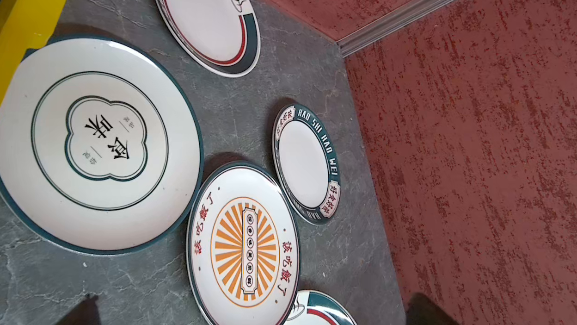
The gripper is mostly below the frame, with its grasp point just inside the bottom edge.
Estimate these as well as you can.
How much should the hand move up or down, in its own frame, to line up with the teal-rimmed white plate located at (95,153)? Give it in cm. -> Move 4.4 centimeters down.
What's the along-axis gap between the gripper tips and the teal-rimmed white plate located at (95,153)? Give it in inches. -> It's 6.7 inches.
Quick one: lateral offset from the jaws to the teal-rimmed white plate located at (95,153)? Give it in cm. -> It's 13.1 centimeters to the left.
